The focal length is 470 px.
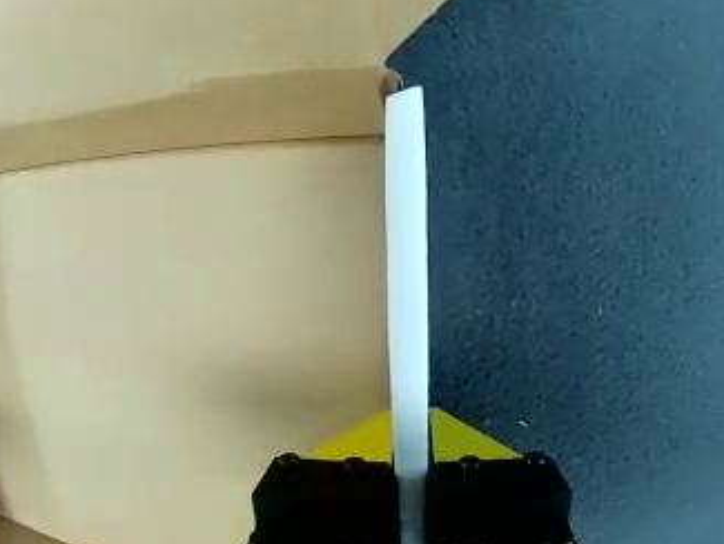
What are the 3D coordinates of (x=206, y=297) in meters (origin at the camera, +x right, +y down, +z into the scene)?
(-0.039, 0.007, 0.112)

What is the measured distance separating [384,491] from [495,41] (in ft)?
0.323

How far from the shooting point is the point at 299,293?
11.0 centimetres

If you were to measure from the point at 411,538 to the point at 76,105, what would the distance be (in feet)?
0.435

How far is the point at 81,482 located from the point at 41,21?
14.4cm

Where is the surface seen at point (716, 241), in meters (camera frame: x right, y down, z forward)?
(0.095, -0.006, 0.100)

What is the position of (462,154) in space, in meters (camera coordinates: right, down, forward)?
(0.023, -0.027, 0.103)

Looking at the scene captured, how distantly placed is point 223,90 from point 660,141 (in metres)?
0.110

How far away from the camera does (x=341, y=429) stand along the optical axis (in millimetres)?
115

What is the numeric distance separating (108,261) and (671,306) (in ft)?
0.492

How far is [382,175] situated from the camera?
105mm

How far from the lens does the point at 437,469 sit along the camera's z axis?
0.248 feet

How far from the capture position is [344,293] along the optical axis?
0.358 ft

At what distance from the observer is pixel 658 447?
0.358 feet

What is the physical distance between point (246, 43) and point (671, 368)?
0.140 metres

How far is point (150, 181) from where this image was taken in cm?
11.0

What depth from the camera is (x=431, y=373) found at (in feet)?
0.364

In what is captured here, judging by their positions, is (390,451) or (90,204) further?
(90,204)

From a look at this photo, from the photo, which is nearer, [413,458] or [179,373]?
[413,458]

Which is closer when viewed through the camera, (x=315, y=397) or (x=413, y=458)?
(x=413, y=458)

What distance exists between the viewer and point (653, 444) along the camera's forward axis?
10.9 cm
